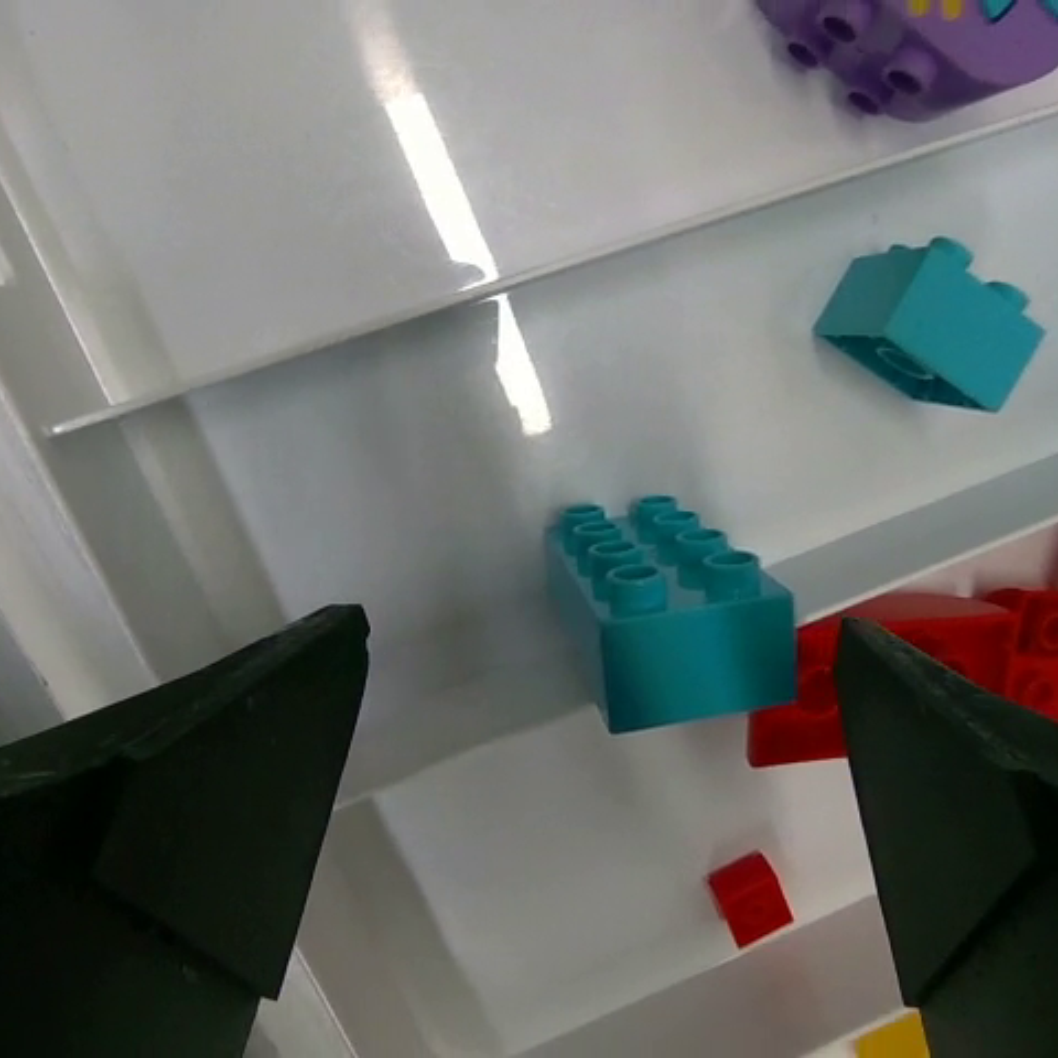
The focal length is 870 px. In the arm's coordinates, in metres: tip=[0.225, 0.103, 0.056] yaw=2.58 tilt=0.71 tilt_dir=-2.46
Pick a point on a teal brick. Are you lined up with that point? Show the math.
Teal brick: at (664, 607)
Going straight down, the gripper lands at: (595, 633)
Gap right in the image ≈ 0.008 m
Gap up in the image ≈ 0.008 m
Image right, in the arm's axes = (cos(yaw), sin(yaw)) = (cos(2.58), sin(2.58)) = (-0.846, 0.533)
Image up, in the arm's axes = (-sin(yaw), cos(yaw)) = (-0.533, -0.846)
Move = gap right * image right + gap up * image up = 0.008 * (-0.846, 0.533) + 0.008 * (-0.533, -0.846) = (-0.011, -0.003) m
New position = tip + move = (0.225, 0.103) + (-0.011, -0.003) = (0.214, 0.100) m
Length of the move = sqrt((-0.011)^2 + (-0.003)^2) = 0.011 m
Lined up (within 0.02 m)? 0.011 < 0.02, so yes
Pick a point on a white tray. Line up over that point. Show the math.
White tray: at (212, 155)
Going straight down, the gripper lands at: (595, 633)
Gap right in the image ≈ -0.062 m
Gap up in the image ≈ 0.082 m
Image right, in the arm's axes = (cos(yaw), sin(yaw)) = (cos(2.58), sin(2.58)) = (-0.846, 0.533)
Image up, in the arm's axes = (-sin(yaw), cos(yaw)) = (-0.533, -0.846)
Move = gap right * image right + gap up * image up = -0.062 * (-0.846, 0.533) + 0.082 * (-0.533, -0.846) = (0.009, -0.102) m
New position = tip + move = (0.225, 0.103) + (0.009, -0.102) = (0.234, 0.001) m
Length of the move = sqrt(0.009^2 + (-0.102)^2) = 0.102 m
Lined up to begin with (within 0.02 m)? 0.102 >= 0.02, so no
